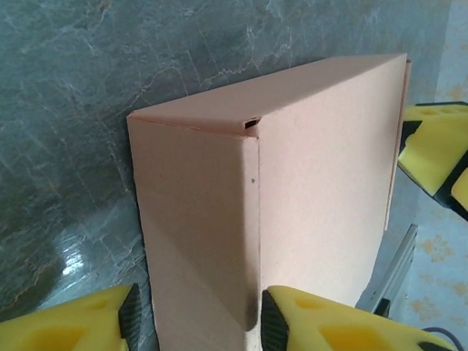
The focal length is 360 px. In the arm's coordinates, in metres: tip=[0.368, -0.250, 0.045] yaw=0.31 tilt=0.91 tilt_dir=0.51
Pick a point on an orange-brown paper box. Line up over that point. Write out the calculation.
Orange-brown paper box: at (263, 175)
Going straight down, the gripper lands at: (122, 262)
Error right in the picture ≈ 0.012 m
Error up in the picture ≈ 0.034 m
Picture right, in the arm's axes = (cos(yaw), sin(yaw)) = (cos(0.31), sin(0.31)) = (0.952, 0.305)
Picture up, in the arm's axes = (-sin(yaw), cos(yaw)) = (-0.305, 0.952)
Move = error right × picture right + error up × picture up = 0.012 × (0.952, 0.305) + 0.034 × (-0.305, 0.952) = (0.001, 0.036) m
New position = tip + move = (0.368, -0.250) + (0.001, 0.036) = (0.369, -0.214) m
Length of the move = √(0.001² + 0.036²) = 0.036 m
Already lined up (within 0.02 m)? 0.036 ≥ 0.02, so no
